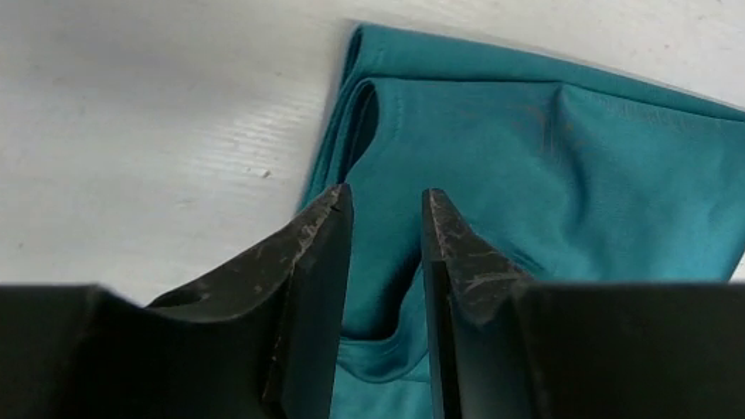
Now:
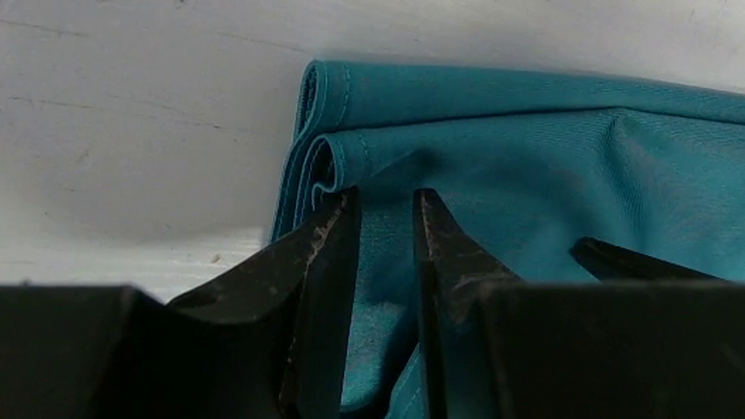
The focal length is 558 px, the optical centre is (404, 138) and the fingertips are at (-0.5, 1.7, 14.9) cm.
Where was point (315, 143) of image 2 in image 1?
[359, 84]
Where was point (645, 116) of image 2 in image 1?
[579, 91]
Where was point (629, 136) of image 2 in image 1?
[570, 106]
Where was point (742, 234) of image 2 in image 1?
[668, 202]
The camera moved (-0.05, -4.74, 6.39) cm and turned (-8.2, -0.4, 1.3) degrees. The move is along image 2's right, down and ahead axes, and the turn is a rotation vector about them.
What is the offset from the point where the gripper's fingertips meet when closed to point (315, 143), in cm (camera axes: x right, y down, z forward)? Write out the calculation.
Same point in image 1: (359, 84)
Lens distortion: small
Corrected for the turn = (359, 84) rotated by (8.2, 0.4, -1.3) degrees = (360, 3)
Shift in y = 3 - 143 = -140 px
Pixels from centre = 3 - 138 = -135 px
Depth = (focal length * move down - pixels from centre * move ahead) / shift = (558 * (-4.74) - (-135) * 6.39) / (-140) = (-2644.92 - (-862.65)) / (-140) = -1782.27 / (-140) = 12.7 cm
Right of the camera = (x - centre x) * depth / focal length = (315 - 404) * 12.7 / 558 = -2.0 cm
Down from the camera = (y - centre y) * depth / focal length = (143 - 138) * 12.7 / 558 = 0.1 cm
Offset = (right, down, depth) - fingertips = (-2.0, 0.1, 12.7) - (-0.5, 1.7, 14.9) = (-1.5, -1.6, -2.2) cm
Between the fingers? no
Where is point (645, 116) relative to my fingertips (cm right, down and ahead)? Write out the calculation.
Same point in image 1: (579, 91)
Lens distortion: small
Corrected for the turn = (579, 91) rotated by (8.2, 0.4, -1.3) degrees = (585, 5)
Shift in y = 5 - 116 = -111 px
Pixels from centre = 5 - 138 = -133 px
Depth = (focal length * move down - pixels from centre * move ahead) / shift = (558 * (-4.74) - (-133) * 6.39) / (-111) = (-2644.92 - (-849.87)) / (-111) = -1795.05 / (-111) = 16.2 cm
Right of the camera = (x - centre x) * depth / focal length = (645 - 404) * 16.2 / 558 = 7.0 cm
Down from the camera = (y - centre y) * depth / focal length = (116 - 138) * 16.2 / 558 = -0.6 cm
Offset = (right, down, depth) - fingertips = (7.0, -0.6, 16.2) - (-0.5, 1.7, 14.9) = (7.5, -2.3, 1.3) cm
Between the fingers? no
